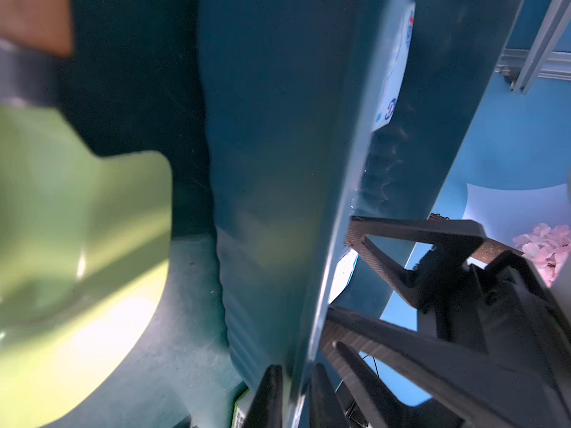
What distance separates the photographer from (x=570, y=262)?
8.2cm

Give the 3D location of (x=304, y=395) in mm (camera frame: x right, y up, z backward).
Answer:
(7, -65, -88)

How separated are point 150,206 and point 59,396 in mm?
73

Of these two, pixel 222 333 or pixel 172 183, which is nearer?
pixel 172 183

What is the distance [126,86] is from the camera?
0.232ft

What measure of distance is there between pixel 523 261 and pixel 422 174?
0.07 meters

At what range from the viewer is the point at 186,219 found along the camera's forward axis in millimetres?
102

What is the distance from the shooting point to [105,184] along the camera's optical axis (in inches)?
2.58

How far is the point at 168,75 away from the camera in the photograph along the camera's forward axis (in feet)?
0.25

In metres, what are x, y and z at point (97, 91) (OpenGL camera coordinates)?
(-0.049, 0.030, -0.067)

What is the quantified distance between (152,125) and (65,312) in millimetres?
58

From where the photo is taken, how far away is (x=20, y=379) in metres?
0.07

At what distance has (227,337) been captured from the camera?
156 mm

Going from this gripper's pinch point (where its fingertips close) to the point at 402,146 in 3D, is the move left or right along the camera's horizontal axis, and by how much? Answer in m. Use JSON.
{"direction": "right", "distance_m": 0.080}

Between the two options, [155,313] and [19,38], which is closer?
[19,38]

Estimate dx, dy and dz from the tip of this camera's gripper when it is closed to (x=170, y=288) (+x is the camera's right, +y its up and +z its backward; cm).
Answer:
(-5.7, 2.4, -1.7)

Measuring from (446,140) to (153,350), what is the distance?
0.20 meters

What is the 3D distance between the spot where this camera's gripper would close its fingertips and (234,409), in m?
0.16

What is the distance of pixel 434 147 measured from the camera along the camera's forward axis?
0.521ft

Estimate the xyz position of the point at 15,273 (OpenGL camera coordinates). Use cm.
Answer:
(-6.2, -1.3, -5.8)

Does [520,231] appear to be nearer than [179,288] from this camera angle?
No

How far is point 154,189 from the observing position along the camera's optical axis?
7.8 centimetres

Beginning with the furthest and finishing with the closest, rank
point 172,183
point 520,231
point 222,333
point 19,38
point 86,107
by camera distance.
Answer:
point 520,231 > point 222,333 > point 172,183 > point 86,107 > point 19,38

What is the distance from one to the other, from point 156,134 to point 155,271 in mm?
46

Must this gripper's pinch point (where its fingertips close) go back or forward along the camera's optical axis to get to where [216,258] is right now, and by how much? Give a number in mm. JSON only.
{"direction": "forward", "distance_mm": 31}

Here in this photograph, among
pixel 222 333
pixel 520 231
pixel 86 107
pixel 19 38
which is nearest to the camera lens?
pixel 19 38

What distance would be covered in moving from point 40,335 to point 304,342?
0.08 m
